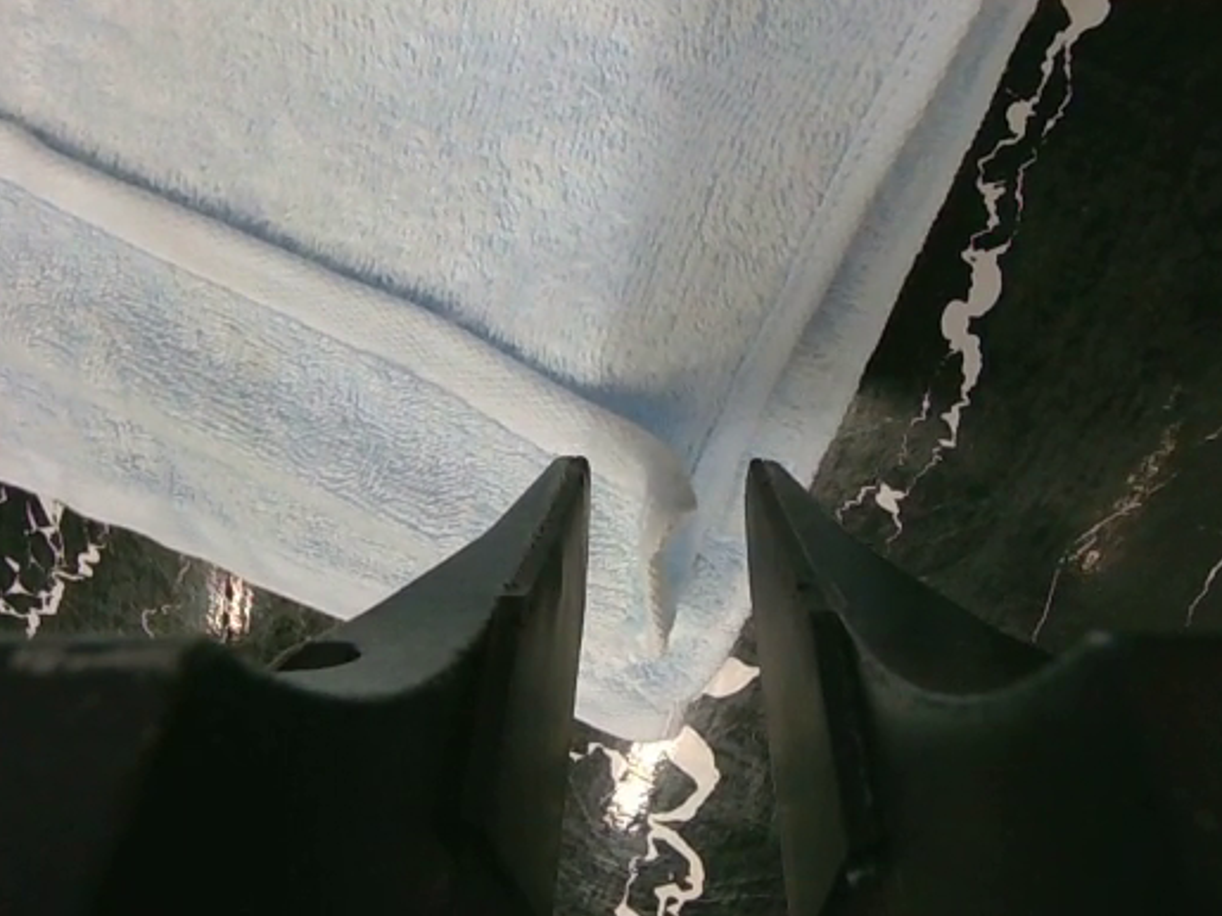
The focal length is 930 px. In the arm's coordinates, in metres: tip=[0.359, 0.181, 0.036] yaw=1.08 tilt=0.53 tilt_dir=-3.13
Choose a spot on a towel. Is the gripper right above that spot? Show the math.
Towel: at (395, 145)
Spot straight below the gripper: (702, 414)
Gap right in the image ≈ -0.056 m
Gap up in the image ≈ 0.047 m
Image right, in the arm's axes = (cos(yaw), sin(yaw)) = (cos(1.08), sin(1.08)) = (0.471, 0.882)
Image up, in the arm's axes = (-sin(yaw), cos(yaw)) = (-0.882, 0.471)
Move = gap right × image right + gap up × image up = -0.056 × (0.471, 0.882) + 0.047 × (-0.882, 0.471) = (-0.068, -0.027) m
Target = tip + move = (0.359, 0.181) + (-0.068, -0.027) = (0.291, 0.154) m
Distance to move = √((-0.068)² + (-0.027)²) = 0.073 m
Lined up (within 0.02 m)? 0.073 ≥ 0.02, so no
